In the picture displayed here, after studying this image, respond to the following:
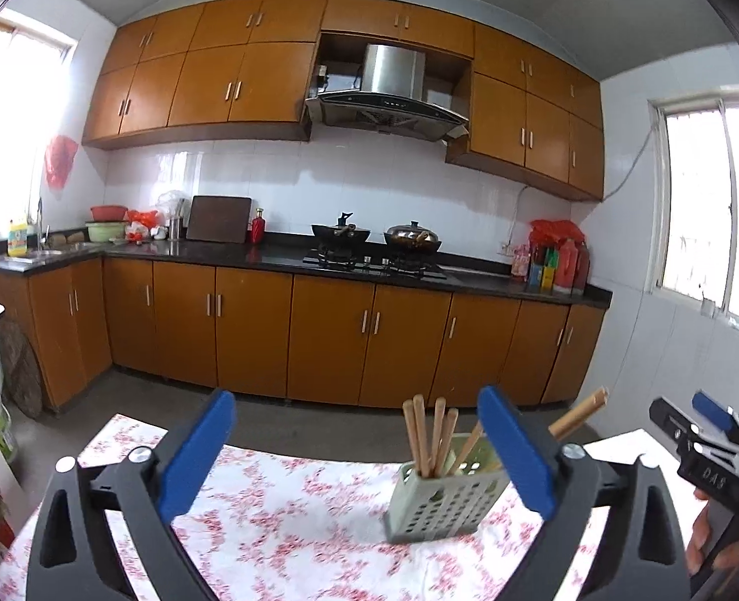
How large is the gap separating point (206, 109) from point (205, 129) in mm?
150

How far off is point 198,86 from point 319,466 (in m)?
1.87

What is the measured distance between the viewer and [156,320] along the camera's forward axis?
1.33m

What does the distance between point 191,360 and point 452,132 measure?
1.92m

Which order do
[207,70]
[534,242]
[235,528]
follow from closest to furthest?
[235,528] → [207,70] → [534,242]

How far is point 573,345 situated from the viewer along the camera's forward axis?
1607mm

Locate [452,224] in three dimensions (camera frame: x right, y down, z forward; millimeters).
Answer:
(548, -498, 1929)

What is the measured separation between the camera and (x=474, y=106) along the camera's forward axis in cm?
140.7

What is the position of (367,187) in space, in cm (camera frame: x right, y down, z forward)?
(-0.9, -69.8, 182.5)

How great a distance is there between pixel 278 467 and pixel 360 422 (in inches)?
47.13

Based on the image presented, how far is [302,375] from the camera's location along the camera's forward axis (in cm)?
148.1

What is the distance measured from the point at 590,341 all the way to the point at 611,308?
260 millimetres

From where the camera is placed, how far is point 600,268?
1.67 metres

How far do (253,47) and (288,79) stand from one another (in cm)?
34.1

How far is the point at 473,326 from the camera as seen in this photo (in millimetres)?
1502

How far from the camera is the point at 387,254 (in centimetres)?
172.2

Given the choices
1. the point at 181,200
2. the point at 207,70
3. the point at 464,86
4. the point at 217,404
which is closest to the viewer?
the point at 217,404

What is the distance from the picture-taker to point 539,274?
186.8 cm

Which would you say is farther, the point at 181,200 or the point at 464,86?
the point at 181,200

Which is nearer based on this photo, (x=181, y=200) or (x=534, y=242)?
(x=181, y=200)

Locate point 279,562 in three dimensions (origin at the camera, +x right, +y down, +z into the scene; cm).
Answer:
(-9.8, 29.4, 24.1)

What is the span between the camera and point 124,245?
4.436 ft
